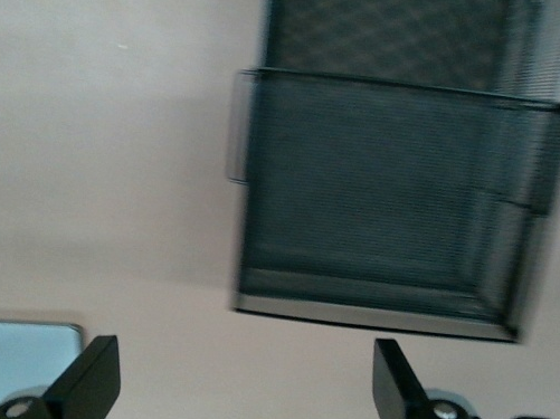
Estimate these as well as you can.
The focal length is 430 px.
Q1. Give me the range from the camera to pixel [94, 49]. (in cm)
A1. 46.1 cm

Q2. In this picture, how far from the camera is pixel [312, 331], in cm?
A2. 53.4 cm

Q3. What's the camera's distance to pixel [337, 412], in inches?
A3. 22.0 in

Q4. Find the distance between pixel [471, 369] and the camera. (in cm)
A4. 53.9 cm

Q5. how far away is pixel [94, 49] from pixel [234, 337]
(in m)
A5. 0.371 m

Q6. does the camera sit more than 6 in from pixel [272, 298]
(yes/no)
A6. Yes

